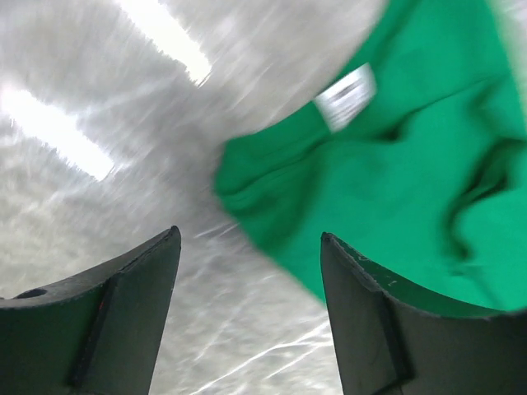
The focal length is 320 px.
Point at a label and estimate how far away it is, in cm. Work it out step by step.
Position in the image: (348, 96)
Edge pixels: (323, 117), (374, 80)
Span in the image = sqrt((374 - 323)^2 + (117 - 80)^2) = 63 px
True span: about 4.2 cm
Depth = focal length * true span / span in the image = 320 * 4.2 / 63 = 21.3 cm
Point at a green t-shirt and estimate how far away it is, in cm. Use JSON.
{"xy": [420, 184], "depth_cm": 25.8}
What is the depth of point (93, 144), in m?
0.187
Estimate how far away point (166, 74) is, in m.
0.185
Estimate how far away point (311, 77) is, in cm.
20.9
